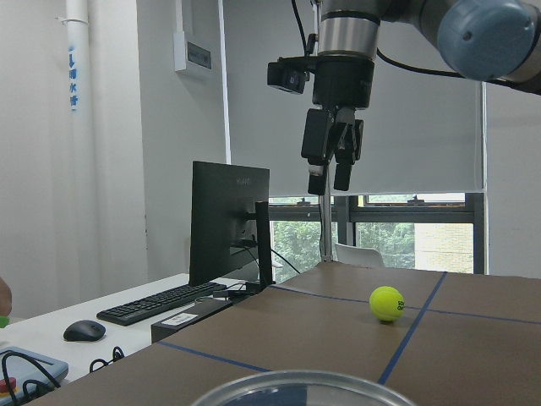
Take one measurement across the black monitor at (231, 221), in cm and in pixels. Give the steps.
Real size ≈ 31.2 cm
Edges: (230, 271), (234, 166)
Size in the image = √((234 - 230)² + (271 - 166)²) = 105 px
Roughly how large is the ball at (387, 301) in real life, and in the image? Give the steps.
Real size ≈ 6.9 cm
Edges: (387, 286), (387, 321)
Size in the image = 321 - 286 = 35 px
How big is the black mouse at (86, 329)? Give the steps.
Real size ≈ 9.8 cm
Edges: (65, 331), (104, 329)
Size in the image = √((104 - 65)² + (331 - 329)²) = 39 px
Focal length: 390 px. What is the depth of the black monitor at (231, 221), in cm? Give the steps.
Depth = focal length · real size / size in the image = 390 · 31.2 / 105 = 115.9 cm
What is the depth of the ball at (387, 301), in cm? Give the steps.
Depth = focal length · real size / size in the image = 390 · 6.9 / 35 = 76.9 cm
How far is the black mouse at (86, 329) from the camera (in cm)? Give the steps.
Depth = focal length · real size / size in the image = 390 · 9.8 / 39 = 98.0 cm
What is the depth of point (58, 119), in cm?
237.8
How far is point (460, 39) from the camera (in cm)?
37.0
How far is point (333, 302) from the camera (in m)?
0.93
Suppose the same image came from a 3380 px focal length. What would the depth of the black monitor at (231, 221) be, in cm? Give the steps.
Depth = focal length · real size / size in the image = 3380 · 31.2 / 105 = 1004.3 cm
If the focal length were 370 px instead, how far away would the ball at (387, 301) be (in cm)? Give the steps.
Depth = focal length · real size / size in the image = 370 · 6.9 / 35 = 72.9 cm
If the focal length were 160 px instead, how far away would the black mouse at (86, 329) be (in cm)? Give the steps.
Depth = focal length · real size / size in the image = 160 · 9.8 / 39 = 40.2 cm
